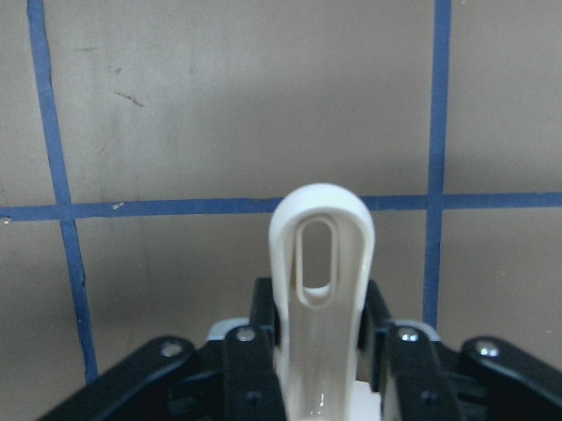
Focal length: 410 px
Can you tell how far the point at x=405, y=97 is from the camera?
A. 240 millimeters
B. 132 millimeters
A.

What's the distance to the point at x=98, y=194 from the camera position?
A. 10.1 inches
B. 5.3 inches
A.

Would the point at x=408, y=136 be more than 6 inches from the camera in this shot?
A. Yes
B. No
A.

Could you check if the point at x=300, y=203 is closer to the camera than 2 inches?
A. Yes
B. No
B.

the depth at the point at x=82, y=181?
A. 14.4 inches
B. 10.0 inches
B.

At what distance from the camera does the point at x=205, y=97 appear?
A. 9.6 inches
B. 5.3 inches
A.

